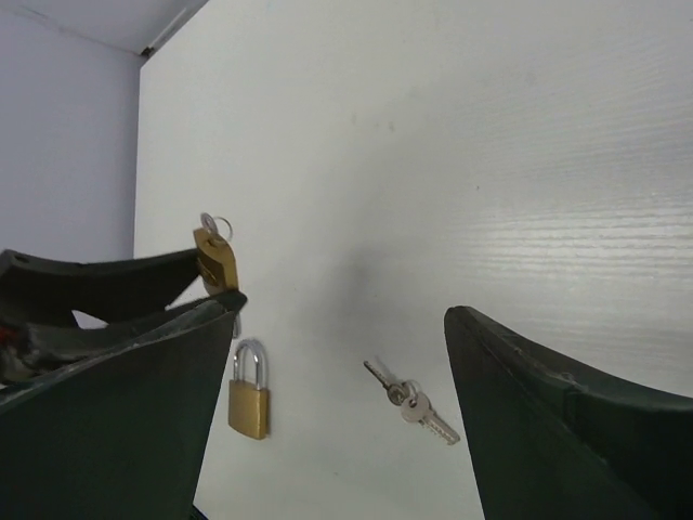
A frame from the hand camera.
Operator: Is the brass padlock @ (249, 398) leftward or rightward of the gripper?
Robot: Left
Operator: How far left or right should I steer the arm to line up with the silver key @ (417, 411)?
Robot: Right by 5.5 cm
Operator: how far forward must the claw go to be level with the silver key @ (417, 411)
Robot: 2.9 cm
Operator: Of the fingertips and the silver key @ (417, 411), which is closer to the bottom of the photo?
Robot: The silver key @ (417, 411)
